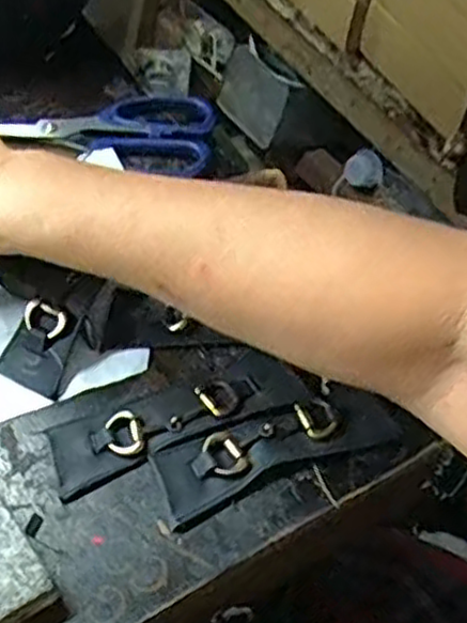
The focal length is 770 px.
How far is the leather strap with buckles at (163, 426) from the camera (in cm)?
40.8
